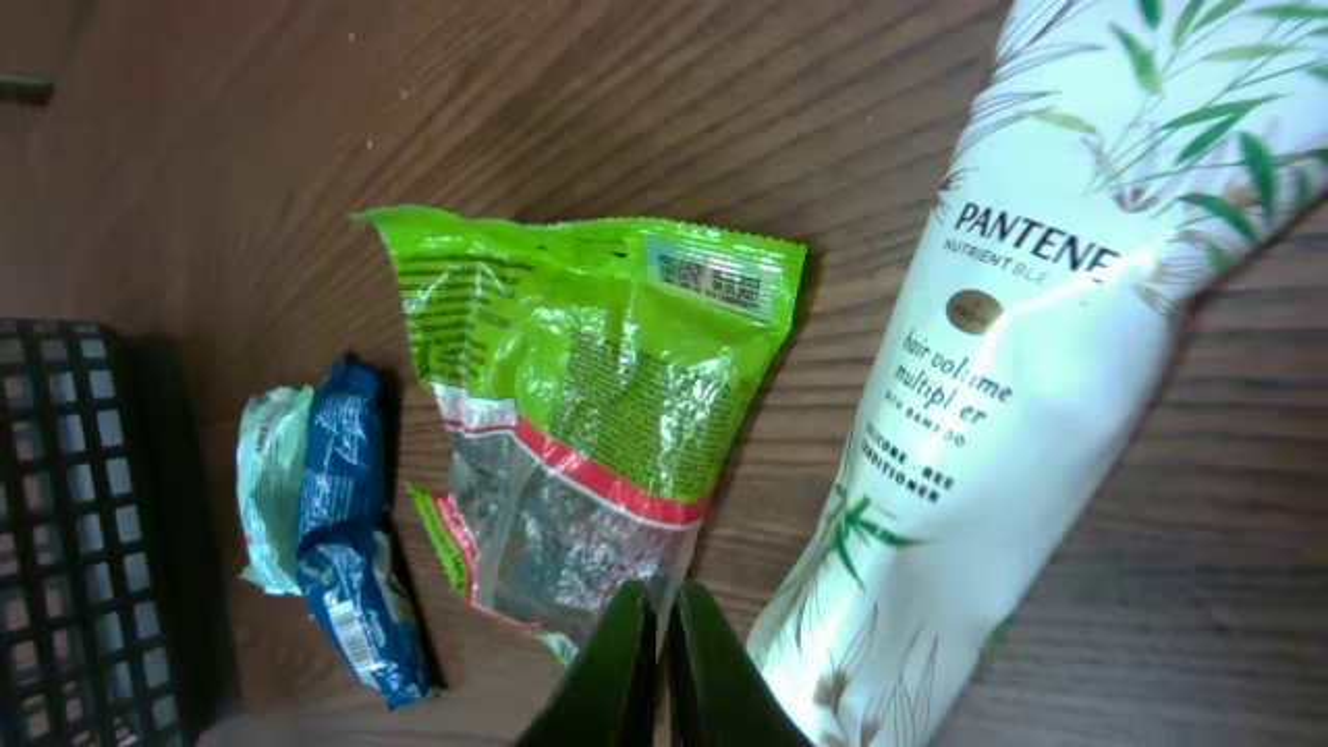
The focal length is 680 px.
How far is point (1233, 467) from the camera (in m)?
0.137
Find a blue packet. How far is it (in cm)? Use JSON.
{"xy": [357, 600], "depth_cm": 33.5}
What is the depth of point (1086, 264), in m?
0.118
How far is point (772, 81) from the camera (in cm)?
19.1
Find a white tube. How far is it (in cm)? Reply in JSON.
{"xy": [1142, 156], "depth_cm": 11.4}
